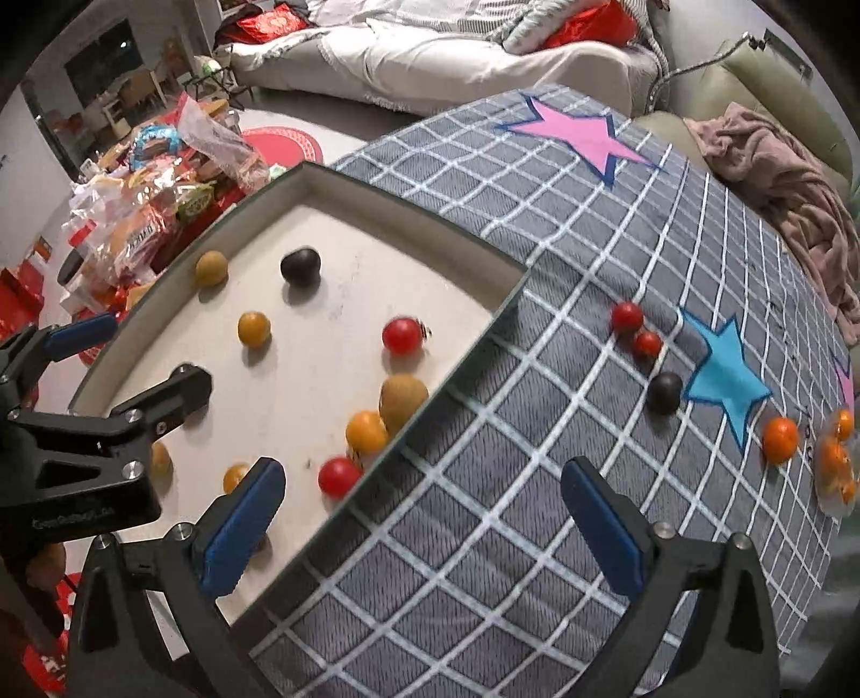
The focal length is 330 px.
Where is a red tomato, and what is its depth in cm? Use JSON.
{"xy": [338, 475], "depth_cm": 14.7}
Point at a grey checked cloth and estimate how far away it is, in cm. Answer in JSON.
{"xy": [455, 577], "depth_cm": 14.5}
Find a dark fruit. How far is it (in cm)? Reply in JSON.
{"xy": [300, 267], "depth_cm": 19.3}
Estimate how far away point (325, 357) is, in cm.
18.9
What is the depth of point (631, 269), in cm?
21.7
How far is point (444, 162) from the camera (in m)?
0.27
